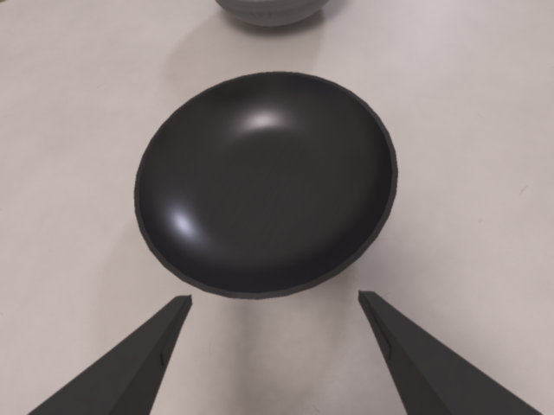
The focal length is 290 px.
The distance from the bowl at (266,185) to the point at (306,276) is seven centimetres.
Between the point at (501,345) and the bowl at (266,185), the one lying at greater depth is the bowl at (266,185).
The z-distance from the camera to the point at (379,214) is fifteen centimetres.
